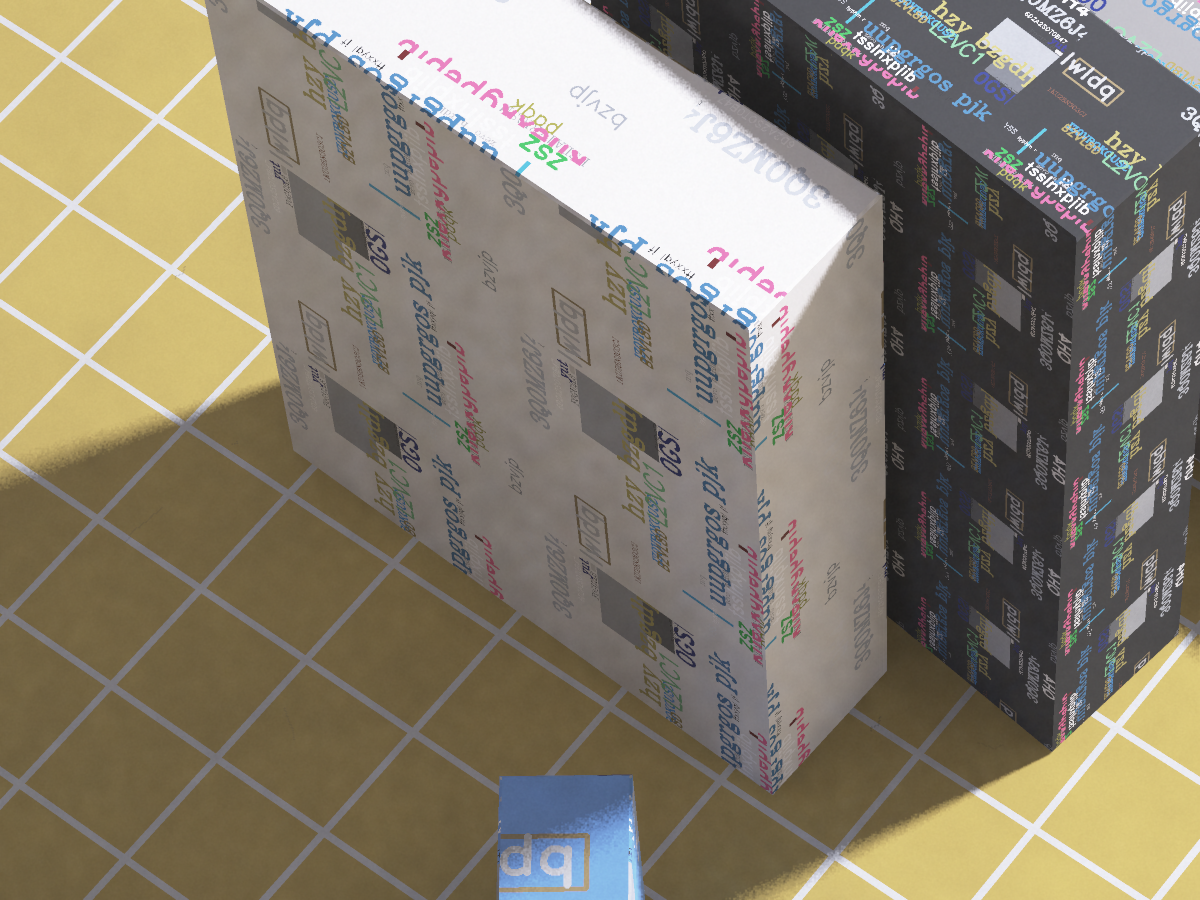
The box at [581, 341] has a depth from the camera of five feet.
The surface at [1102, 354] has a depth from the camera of four feet.
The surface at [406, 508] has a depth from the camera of five feet.
